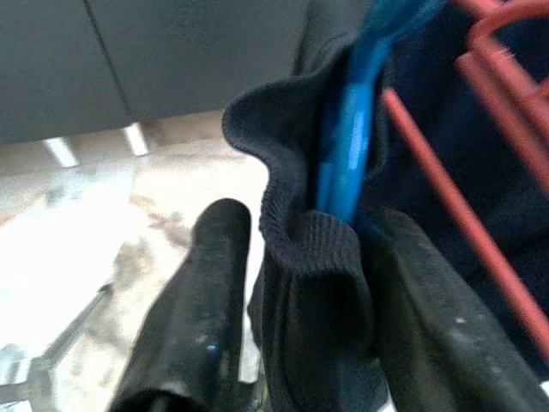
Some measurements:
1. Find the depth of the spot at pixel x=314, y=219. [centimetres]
7.6 cm.
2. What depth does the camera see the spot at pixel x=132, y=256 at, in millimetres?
824 mm.
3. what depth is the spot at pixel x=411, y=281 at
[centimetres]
6.5 cm.
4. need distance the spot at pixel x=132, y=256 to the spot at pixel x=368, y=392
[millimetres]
829 mm.
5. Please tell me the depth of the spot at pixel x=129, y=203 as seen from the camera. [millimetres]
894 mm.
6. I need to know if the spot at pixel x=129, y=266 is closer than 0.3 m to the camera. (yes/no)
No.
